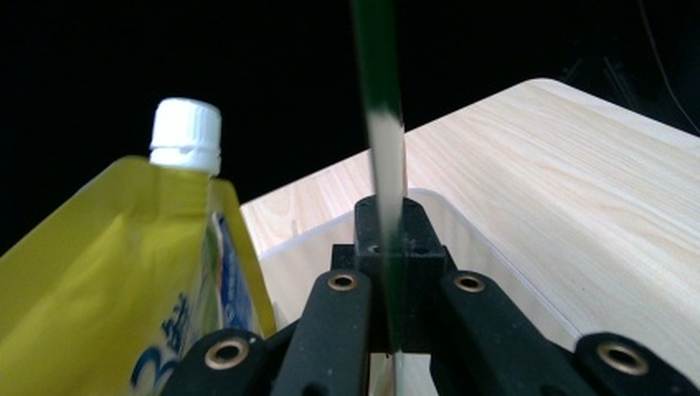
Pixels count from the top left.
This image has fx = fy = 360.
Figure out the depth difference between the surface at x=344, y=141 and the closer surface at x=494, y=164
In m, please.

About 0.554 m.

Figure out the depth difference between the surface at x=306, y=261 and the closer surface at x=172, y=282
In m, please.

About 0.120 m.

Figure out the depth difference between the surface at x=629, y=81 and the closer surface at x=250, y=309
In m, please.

About 0.930 m.

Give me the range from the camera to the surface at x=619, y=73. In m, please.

About 1.103 m.

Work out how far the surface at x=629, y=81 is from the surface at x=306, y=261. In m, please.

About 1.308 m.

